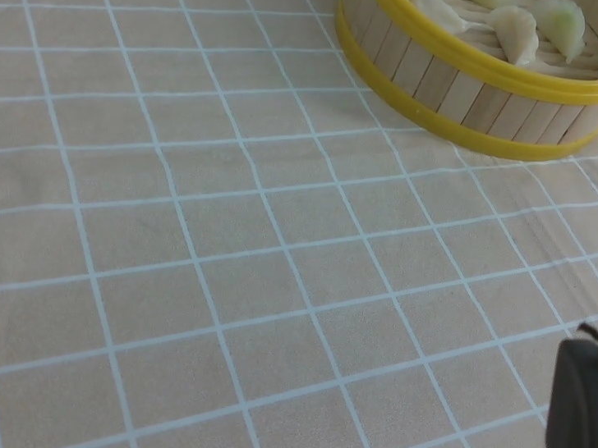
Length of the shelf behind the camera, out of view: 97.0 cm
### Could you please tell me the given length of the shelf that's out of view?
97.0 cm

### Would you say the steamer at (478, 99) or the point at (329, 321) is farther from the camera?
steamer at (478, 99)

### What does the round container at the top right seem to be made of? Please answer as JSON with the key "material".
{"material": "wood or bamboo"}

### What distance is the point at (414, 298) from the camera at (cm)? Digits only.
40.0

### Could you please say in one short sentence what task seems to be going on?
The task isn't certain, but it may involve handling the dumpling-like items in the round container.

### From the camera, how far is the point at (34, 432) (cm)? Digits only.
29.9

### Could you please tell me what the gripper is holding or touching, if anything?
Nothing that can be seen

